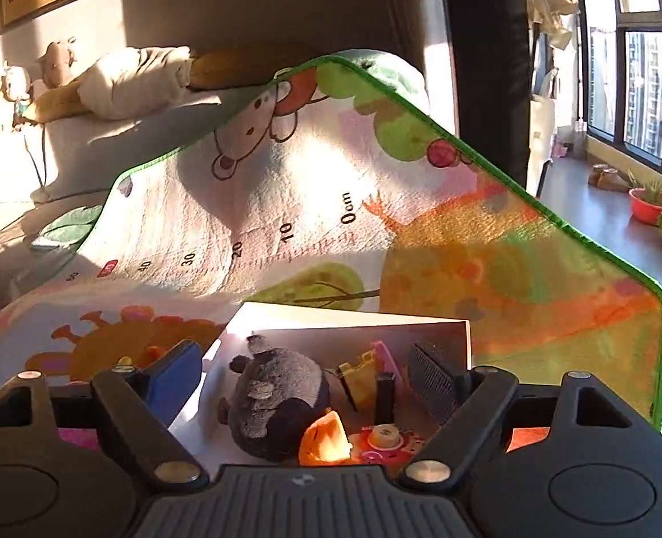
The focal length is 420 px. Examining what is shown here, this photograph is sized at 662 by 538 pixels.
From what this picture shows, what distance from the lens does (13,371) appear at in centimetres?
37.0

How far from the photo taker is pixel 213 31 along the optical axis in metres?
1.28

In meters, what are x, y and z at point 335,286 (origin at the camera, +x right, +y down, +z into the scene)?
(0.006, 0.023, 0.559)

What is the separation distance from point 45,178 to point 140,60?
2.022 feet

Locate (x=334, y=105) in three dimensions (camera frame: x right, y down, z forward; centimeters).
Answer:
(0.7, -24.2, 60.2)

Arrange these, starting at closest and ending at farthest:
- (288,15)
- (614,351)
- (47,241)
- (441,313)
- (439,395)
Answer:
(439,395) → (614,351) → (441,313) → (47,241) → (288,15)

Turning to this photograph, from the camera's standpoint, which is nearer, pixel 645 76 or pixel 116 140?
pixel 116 140

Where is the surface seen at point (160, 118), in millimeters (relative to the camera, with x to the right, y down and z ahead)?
(-529, -465, 1192)

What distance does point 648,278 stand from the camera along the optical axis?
0.36 m

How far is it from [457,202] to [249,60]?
88.7 cm

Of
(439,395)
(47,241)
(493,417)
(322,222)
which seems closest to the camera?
(493,417)

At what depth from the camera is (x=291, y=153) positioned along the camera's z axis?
2.069ft

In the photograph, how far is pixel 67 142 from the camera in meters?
1.27

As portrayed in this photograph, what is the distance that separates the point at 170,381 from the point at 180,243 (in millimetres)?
677

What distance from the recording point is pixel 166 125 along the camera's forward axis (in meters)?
1.20

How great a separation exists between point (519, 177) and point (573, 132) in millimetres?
2581

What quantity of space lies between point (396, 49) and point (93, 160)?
41.30 inches

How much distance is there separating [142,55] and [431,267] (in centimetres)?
122.7

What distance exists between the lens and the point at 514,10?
2.975 feet

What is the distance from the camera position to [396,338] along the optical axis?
34.7cm

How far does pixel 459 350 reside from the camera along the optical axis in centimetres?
32.4

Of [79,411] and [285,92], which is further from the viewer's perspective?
[285,92]

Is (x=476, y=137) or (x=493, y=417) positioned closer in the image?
(x=493, y=417)
